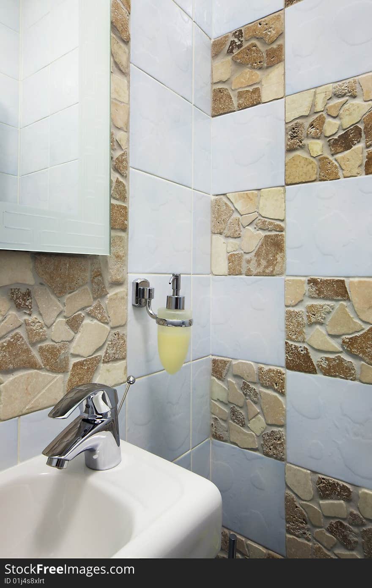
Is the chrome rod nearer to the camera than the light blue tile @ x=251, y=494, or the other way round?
The chrome rod.
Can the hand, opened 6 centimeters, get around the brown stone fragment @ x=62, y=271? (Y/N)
N.
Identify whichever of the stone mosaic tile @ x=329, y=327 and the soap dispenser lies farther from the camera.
The stone mosaic tile.
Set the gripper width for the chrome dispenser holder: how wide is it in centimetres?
Around 8.2 centimeters.
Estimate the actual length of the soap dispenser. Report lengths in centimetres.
Around 15.6 centimeters.
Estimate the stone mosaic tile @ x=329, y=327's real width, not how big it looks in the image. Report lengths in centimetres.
Around 18.7 centimeters.
